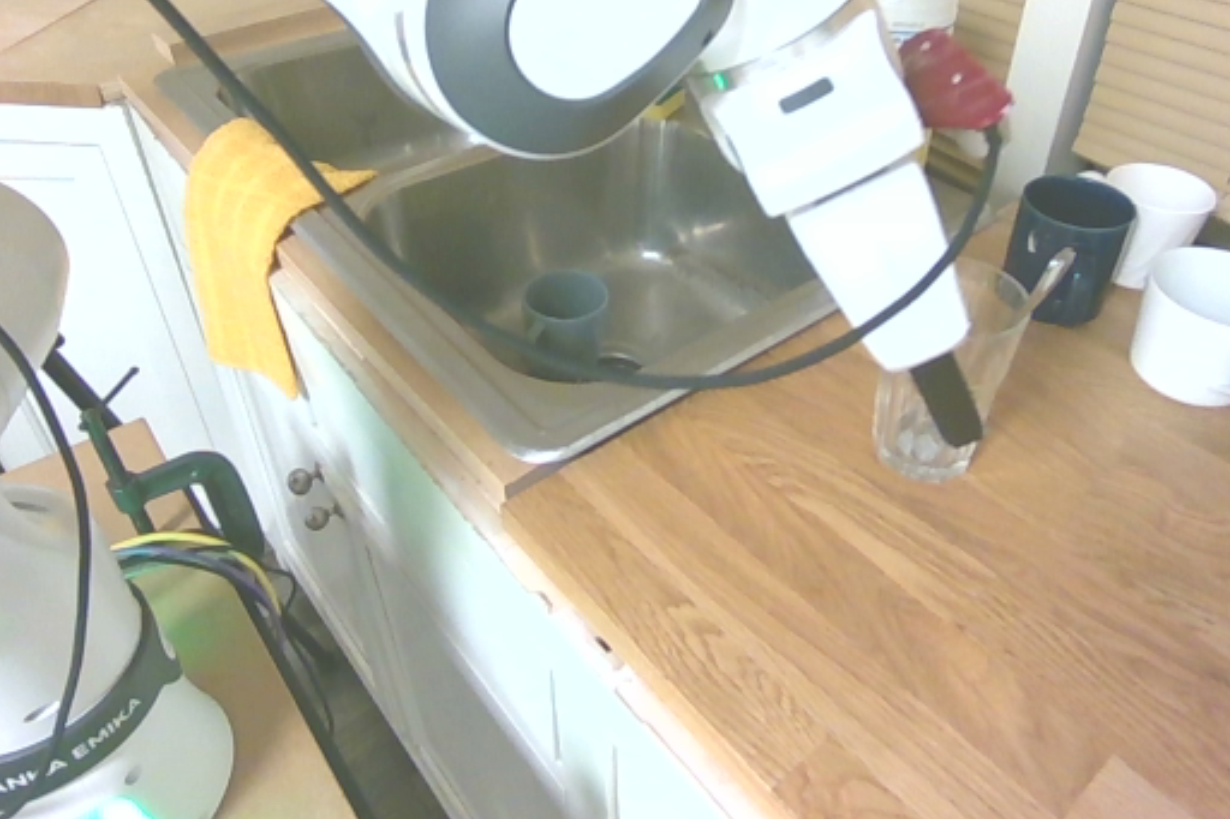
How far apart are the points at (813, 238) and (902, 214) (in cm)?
3.2
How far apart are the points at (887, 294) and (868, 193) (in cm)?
3.8
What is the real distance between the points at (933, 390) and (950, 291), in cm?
9.0
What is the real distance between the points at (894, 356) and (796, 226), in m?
0.063
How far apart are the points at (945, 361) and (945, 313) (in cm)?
6.9
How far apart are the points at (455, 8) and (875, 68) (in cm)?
15.3
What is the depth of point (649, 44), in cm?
31.2
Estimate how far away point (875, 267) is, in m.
0.344
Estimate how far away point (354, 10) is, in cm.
38.8
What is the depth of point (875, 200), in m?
0.340
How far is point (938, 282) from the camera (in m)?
0.345
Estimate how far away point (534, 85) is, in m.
0.303
